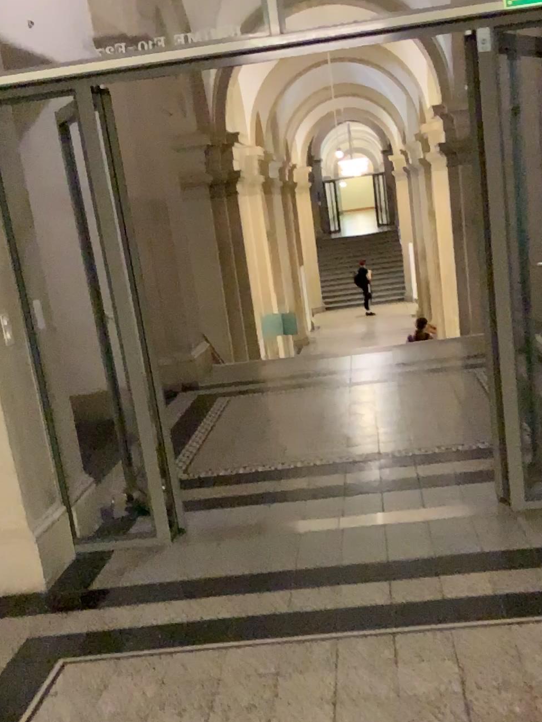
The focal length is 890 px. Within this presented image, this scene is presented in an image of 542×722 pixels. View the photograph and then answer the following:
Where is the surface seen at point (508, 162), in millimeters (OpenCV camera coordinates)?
(1101, -921, 4161)

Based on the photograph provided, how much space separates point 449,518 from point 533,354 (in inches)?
36.4

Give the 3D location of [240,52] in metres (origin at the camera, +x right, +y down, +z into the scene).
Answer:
(-0.13, -1.29, 3.83)

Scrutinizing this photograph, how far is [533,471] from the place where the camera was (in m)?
4.27

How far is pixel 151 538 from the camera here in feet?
14.5

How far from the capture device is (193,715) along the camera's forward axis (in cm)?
278

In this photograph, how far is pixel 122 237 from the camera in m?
4.11

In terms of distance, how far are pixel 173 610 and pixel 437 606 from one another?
1.07 meters

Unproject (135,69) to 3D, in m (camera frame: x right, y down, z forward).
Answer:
(-0.58, -1.23, 3.89)

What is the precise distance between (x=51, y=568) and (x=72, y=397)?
37.4 inches

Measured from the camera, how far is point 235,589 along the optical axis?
12.2 ft

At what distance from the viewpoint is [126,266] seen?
4132 millimetres

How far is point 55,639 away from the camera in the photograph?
136 inches

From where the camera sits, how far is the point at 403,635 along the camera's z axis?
3.11 m

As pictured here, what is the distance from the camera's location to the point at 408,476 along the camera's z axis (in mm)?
4804
